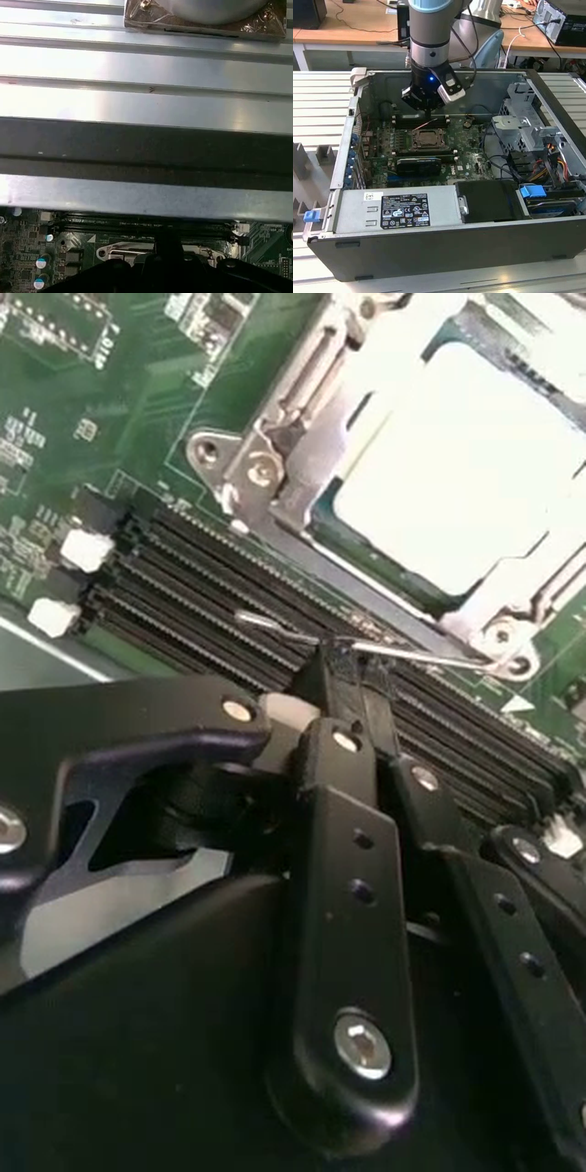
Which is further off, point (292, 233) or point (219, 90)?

Point (219, 90).

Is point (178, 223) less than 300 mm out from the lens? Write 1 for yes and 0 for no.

1

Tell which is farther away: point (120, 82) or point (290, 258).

Point (120, 82).

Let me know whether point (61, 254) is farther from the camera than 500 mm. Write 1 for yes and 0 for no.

0

